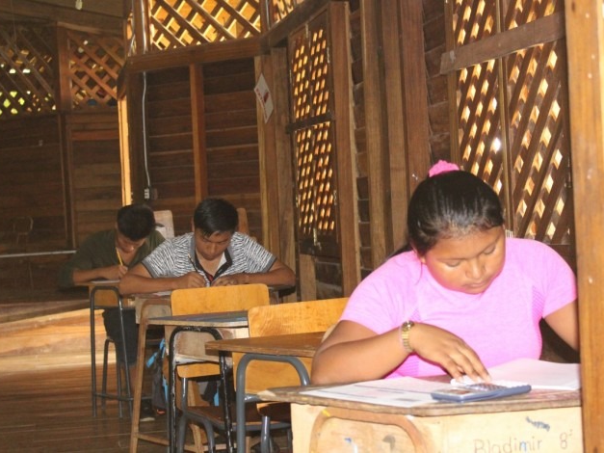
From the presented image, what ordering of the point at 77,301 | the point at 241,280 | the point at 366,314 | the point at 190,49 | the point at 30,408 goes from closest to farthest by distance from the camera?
the point at 366,314, the point at 241,280, the point at 30,408, the point at 190,49, the point at 77,301

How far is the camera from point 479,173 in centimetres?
369

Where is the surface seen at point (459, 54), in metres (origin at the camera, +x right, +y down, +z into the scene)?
(0.54, -0.59, 3.73)

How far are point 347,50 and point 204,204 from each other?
105 centimetres

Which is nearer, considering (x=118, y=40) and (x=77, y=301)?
(x=77, y=301)

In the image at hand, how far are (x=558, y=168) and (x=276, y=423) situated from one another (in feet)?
3.63

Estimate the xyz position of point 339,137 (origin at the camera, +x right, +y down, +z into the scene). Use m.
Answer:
(0.18, -0.43, 5.20)

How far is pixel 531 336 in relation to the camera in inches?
82.7

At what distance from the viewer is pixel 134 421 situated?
4.32 metres

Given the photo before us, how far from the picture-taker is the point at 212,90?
25.4 feet

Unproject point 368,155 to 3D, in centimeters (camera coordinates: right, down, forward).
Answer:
(28, -30, 464)

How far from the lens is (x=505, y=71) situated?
3439 millimetres

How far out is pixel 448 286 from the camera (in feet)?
6.70

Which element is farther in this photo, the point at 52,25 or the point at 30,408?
the point at 52,25

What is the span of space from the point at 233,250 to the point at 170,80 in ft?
10.7

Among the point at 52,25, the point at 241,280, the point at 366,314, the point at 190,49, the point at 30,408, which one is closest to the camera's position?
the point at 366,314

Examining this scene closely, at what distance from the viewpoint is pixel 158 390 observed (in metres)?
4.87

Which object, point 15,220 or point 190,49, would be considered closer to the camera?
point 190,49

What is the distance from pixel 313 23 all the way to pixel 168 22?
264cm

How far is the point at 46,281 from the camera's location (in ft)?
42.4

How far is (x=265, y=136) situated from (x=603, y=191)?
572cm

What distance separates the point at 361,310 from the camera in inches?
80.8

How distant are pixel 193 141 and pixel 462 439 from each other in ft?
21.4
